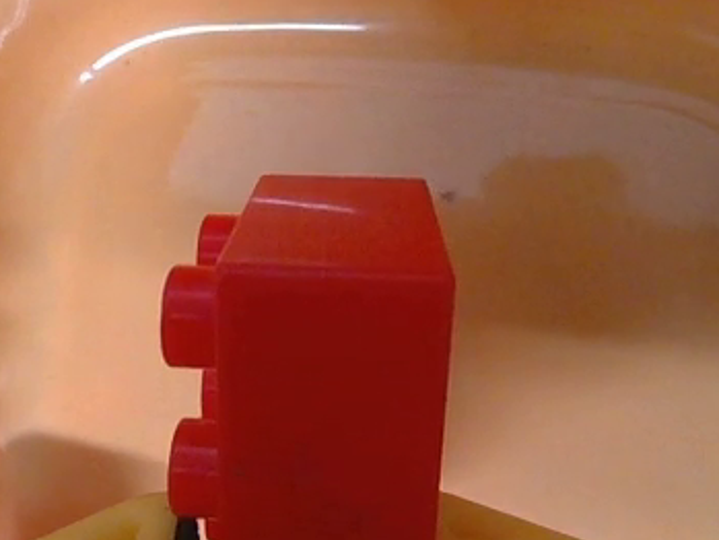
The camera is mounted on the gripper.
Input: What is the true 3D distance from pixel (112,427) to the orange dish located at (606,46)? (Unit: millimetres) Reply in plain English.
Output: The orange dish located at (606,46) lies at a distance from pixel (112,427) of about 100 millimetres.
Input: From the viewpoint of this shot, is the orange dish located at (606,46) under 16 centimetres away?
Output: Yes.
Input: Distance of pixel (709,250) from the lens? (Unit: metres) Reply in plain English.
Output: The estimated depth of pixel (709,250) from the camera is 0.116 metres.
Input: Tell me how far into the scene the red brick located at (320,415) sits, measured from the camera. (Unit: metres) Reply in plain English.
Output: The distance from the camera to the red brick located at (320,415) is 0.068 metres.
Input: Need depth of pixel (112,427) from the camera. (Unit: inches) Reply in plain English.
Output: Measured from the camera, pixel (112,427) is 5.5 inches away.
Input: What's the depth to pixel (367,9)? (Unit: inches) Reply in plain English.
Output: Seen from the camera, pixel (367,9) lies at a depth of 4.5 inches.
